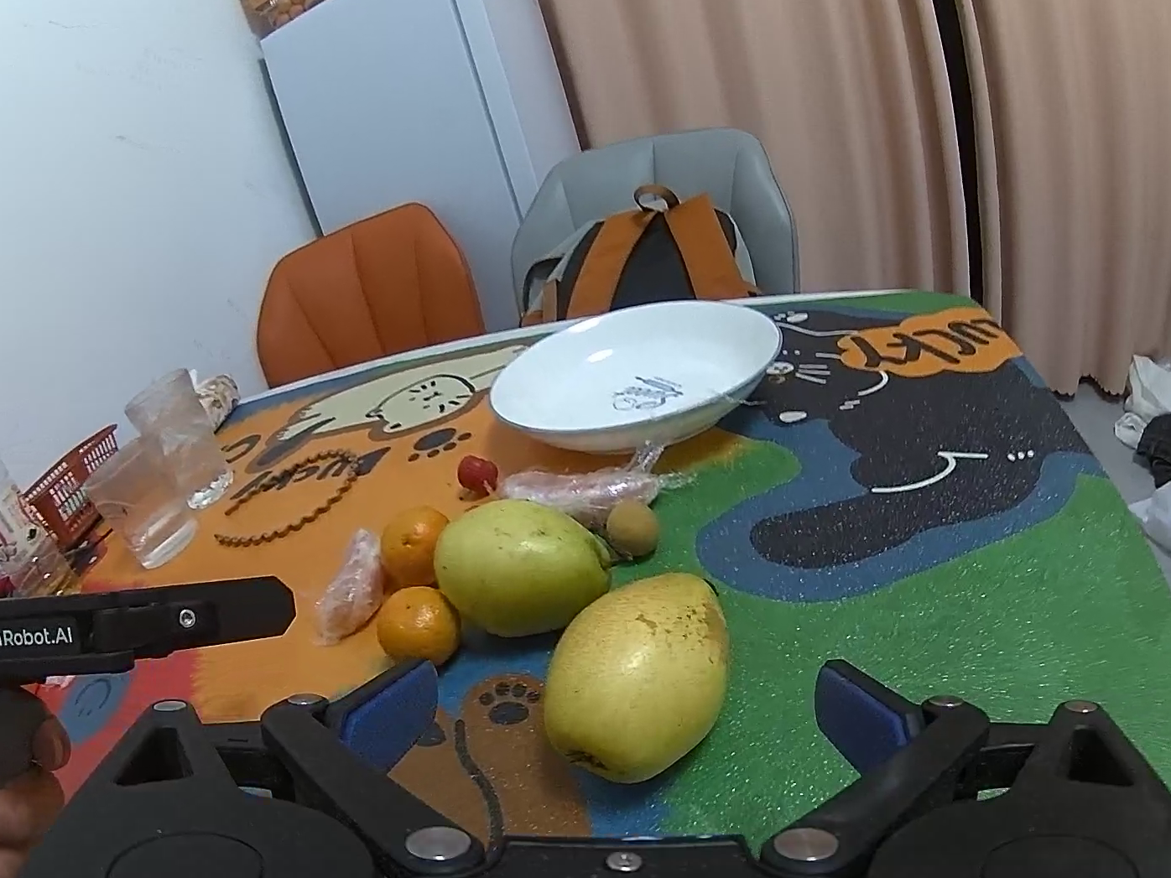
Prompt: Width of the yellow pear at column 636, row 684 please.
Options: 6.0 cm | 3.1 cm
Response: 6.0 cm

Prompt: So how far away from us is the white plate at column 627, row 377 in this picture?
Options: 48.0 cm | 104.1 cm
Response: 48.0 cm

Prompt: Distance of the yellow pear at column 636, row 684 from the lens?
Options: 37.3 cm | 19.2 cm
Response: 19.2 cm

